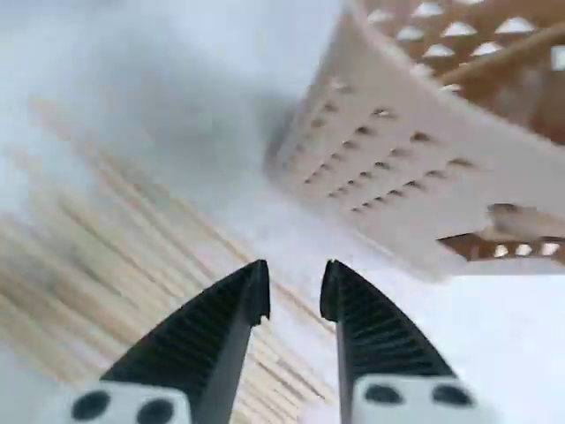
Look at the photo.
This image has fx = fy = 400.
**Need depth of the point at column 262, row 71 from the camera. I need it in cm.**
27.0 cm

**please estimate depth for the point at column 83, row 224
I need it in cm.**
22.1 cm

**quick check: the point at column 214, row 66 or the point at column 156, row 298 closer to cam?**
the point at column 156, row 298

**Tell me if the point at column 326, row 376 is nearer to the camera than 10 cm.**
no

